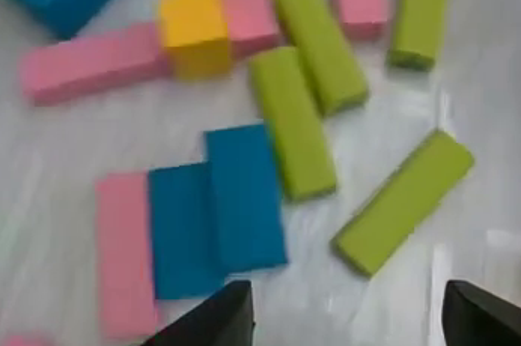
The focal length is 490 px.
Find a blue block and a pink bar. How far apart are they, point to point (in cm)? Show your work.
Blue block: at (190, 274), depth: about 21.8 cm
Pink bar: at (127, 294), depth: about 21.6 cm
Difference across the image: about 2.9 cm
Depth difference = 21.8 - 21.6 = 0.2 cm
Distance = sqrt(difference across the image^2 + depth difference^2) = sqrt(2.9^2 + 0.2^2) = 2.9 cm
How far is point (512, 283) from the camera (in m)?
0.231
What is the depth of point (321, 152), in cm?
23.2
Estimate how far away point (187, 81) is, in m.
0.256
